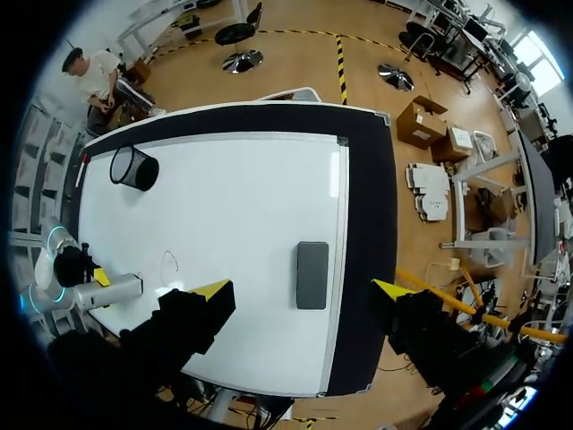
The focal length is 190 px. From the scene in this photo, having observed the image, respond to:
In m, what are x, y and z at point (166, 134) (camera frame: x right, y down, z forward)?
(-0.323, -0.198, 0.350)

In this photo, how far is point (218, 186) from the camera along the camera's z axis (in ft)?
1.092

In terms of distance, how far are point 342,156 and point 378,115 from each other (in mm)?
151

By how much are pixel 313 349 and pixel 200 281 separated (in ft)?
0.853

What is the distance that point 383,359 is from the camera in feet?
3.167

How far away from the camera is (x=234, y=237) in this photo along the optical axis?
12.73 inches

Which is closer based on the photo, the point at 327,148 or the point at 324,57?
the point at 327,148

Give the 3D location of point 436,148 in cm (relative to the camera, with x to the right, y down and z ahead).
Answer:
(106.1, -51.1, 108.5)

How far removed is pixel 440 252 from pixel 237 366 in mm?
1415

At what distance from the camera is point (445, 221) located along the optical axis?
109.4 centimetres

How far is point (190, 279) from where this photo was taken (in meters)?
0.315

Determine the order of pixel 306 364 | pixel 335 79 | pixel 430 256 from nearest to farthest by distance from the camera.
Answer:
pixel 306 364 < pixel 430 256 < pixel 335 79

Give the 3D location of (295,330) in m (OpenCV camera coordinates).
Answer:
(-0.003, 0.215, 0.307)

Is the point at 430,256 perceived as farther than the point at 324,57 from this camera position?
No

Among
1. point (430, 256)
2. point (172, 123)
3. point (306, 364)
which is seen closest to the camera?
point (306, 364)

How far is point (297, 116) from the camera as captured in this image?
0.352m

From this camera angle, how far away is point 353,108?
358 mm

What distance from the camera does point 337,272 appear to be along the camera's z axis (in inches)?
12.50

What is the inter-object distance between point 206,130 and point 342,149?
292mm

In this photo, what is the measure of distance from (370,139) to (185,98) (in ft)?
5.545

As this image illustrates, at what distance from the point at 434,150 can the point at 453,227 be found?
24.14 inches

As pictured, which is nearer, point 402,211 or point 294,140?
point 294,140

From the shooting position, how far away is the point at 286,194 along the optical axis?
331 millimetres
